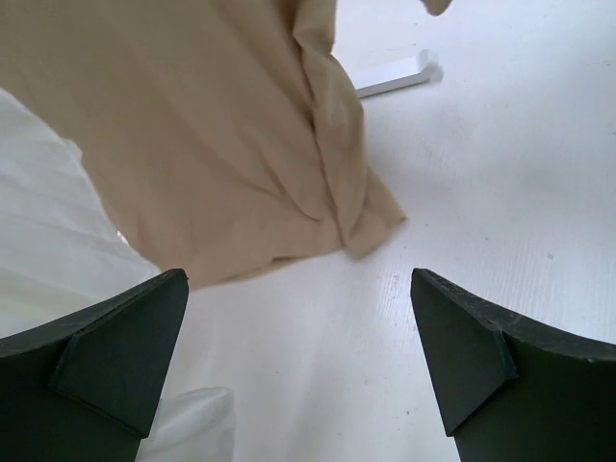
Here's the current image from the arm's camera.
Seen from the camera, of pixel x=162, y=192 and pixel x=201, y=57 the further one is pixel x=162, y=192.
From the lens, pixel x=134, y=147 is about 0.398 m away.
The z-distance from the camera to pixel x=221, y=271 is 0.495 m.
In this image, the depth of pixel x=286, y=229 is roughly 0.474 m.
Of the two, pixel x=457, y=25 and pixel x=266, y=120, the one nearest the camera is pixel x=266, y=120.
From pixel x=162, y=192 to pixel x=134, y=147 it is 0.062 m.
